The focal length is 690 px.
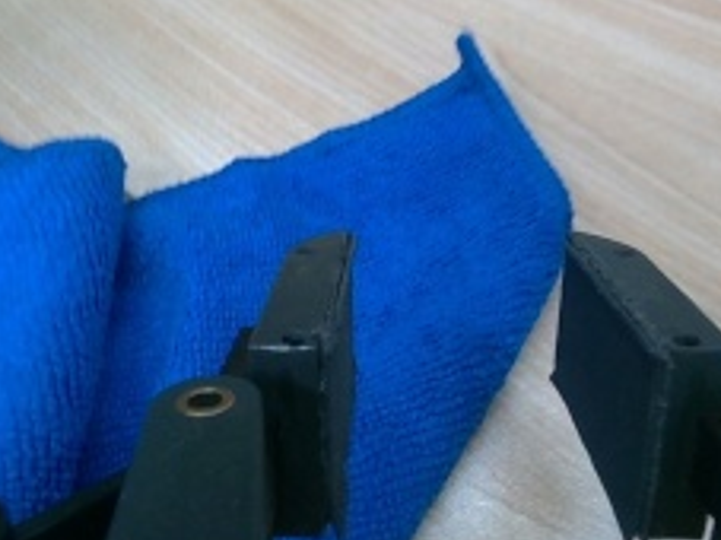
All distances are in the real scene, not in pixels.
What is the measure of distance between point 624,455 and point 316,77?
0.449ft

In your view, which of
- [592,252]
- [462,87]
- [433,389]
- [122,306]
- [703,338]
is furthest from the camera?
[462,87]

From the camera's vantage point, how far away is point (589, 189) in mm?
162

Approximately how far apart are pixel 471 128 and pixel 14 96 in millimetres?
126

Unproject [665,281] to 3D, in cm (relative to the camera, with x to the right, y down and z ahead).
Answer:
(3.8, 0.1, 8.4)

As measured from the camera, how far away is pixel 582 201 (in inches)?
6.32

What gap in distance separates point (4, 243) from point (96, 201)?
0.75 inches

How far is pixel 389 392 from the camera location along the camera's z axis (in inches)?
4.86

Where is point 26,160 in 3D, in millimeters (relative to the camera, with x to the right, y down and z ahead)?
(-68, -23, 144)

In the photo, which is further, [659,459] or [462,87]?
[462,87]

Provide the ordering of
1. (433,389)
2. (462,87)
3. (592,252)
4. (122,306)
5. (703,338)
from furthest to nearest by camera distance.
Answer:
1. (462,87)
2. (122,306)
3. (433,389)
4. (592,252)
5. (703,338)

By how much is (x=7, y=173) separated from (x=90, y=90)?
0.053m

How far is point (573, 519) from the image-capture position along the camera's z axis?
12.8cm

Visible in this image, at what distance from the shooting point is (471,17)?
0.632 feet

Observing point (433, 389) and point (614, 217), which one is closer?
point (433, 389)

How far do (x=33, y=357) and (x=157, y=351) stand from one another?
0.022 metres

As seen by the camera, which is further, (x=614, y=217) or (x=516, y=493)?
(x=614, y=217)

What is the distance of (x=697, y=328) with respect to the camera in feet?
0.237

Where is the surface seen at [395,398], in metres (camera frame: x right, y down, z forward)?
(0.006, 0.023, 0.122)

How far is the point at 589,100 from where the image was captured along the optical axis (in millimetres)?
175

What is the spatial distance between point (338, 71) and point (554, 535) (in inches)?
4.97

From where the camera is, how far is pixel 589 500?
0.129 m

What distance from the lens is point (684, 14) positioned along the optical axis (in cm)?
18.7
